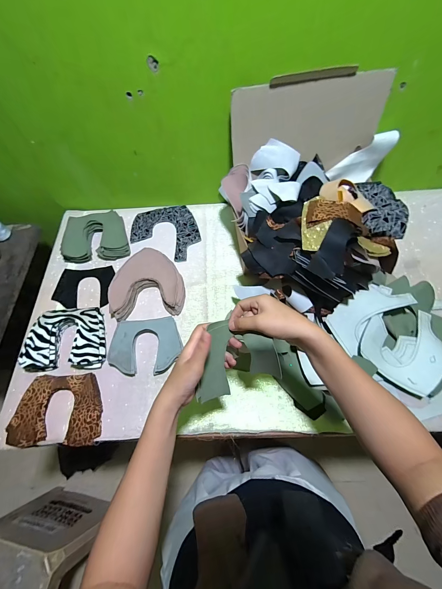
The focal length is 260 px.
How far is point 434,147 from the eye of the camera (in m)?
0.636

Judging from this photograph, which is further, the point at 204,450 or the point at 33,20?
the point at 204,450

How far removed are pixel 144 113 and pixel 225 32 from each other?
0.684 ft

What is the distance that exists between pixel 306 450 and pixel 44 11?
4.647ft

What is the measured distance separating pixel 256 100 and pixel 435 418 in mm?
695

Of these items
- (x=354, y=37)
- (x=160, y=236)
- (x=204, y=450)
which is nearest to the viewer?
(x=354, y=37)

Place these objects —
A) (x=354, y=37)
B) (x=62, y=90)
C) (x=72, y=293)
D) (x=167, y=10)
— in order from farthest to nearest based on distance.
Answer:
(x=72, y=293)
(x=62, y=90)
(x=354, y=37)
(x=167, y=10)

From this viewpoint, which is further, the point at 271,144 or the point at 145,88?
the point at 271,144

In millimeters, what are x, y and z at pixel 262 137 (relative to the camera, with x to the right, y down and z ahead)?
(90, -340, 561)

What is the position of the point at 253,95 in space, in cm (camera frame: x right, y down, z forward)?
(6.2, -38.4, 49.8)

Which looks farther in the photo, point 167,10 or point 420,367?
point 420,367

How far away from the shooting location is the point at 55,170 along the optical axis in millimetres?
651

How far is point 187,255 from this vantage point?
0.683 m

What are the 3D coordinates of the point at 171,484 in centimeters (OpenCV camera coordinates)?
(-19.7, 75.9, 103.3)

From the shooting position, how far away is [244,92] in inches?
19.35

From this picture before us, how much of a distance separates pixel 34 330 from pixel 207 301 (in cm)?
38.1

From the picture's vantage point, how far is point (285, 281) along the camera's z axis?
58.7cm

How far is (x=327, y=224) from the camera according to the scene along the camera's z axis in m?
0.496

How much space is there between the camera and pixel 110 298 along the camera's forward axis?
1.983 ft

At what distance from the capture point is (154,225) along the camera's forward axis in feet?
2.388

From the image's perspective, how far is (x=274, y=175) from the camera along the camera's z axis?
59.3cm

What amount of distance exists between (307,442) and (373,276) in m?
0.814

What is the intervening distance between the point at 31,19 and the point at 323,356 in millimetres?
685
